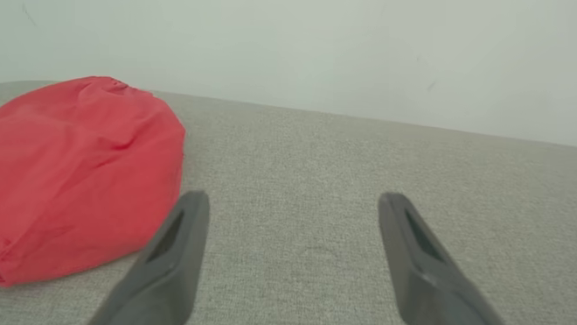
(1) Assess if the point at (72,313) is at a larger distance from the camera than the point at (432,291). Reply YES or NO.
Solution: YES
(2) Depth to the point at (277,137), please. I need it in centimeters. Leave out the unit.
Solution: 39.0
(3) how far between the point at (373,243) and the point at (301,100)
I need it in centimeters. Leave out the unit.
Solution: 41.3
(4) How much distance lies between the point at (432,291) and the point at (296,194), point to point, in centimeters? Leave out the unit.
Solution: 23.0
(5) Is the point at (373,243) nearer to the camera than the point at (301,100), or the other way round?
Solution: point at (373,243)
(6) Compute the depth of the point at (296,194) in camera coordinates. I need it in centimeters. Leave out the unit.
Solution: 30.7
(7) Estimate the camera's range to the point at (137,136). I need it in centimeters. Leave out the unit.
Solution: 30.1
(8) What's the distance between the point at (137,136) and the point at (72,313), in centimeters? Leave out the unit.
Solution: 13.5
